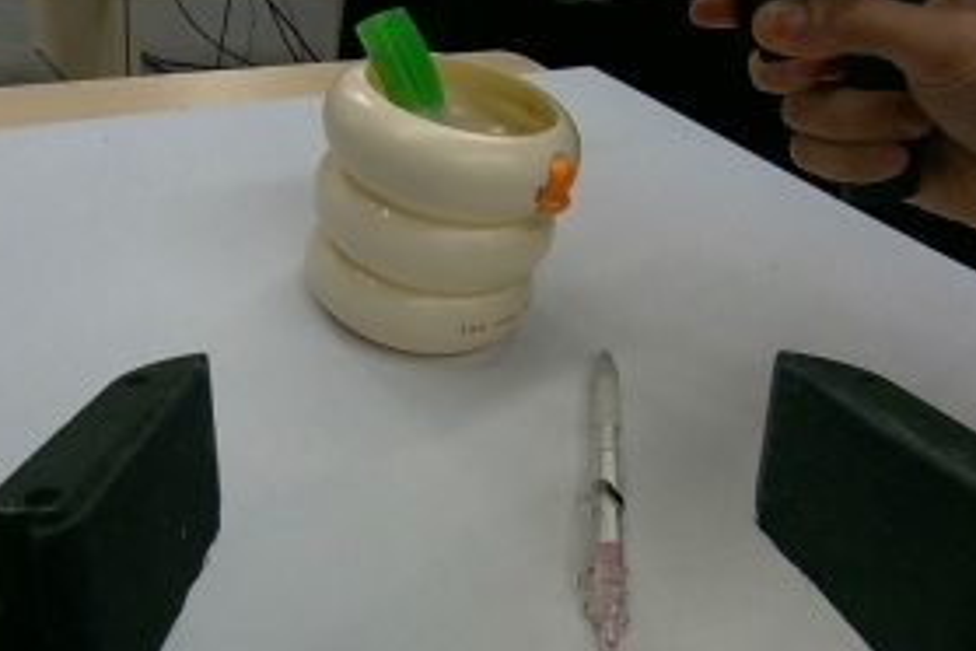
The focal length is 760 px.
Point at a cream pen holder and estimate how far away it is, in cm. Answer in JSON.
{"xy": [442, 190], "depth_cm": 26.7}
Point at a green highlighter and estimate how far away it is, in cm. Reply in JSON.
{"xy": [390, 36], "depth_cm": 28.9}
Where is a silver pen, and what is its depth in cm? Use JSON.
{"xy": [603, 575], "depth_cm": 24.3}
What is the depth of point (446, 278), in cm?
29.0
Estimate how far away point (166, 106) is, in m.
0.500
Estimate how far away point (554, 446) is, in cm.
29.5
